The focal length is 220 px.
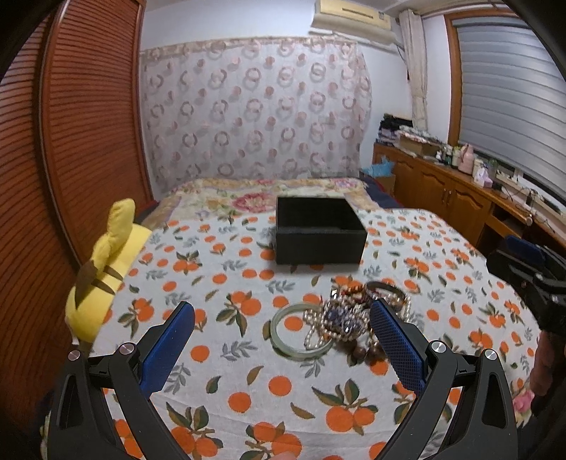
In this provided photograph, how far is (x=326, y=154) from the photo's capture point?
212.2cm

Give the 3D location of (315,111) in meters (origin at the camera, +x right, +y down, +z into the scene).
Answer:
(0.324, -1.287, 1.872)

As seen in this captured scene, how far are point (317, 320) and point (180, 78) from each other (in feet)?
7.525

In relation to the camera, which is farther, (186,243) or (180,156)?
(180,156)

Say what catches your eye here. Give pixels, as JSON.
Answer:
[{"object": "pale green bangle", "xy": [300, 331]}]

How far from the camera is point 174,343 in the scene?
84mm

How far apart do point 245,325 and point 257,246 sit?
0.511ft

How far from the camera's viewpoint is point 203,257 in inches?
13.01

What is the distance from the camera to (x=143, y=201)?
107.3 centimetres

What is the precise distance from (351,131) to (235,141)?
1.183 meters

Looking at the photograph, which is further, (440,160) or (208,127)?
(208,127)

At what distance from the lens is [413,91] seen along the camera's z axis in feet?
5.083

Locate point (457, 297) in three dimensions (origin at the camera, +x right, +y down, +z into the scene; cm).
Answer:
(26.7, 8.6, 24.7)

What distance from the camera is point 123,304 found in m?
0.234

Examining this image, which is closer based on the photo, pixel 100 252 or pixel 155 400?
pixel 155 400

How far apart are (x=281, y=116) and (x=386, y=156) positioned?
3.737 feet

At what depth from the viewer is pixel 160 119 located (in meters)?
1.643

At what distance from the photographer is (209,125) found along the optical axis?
5.894 ft
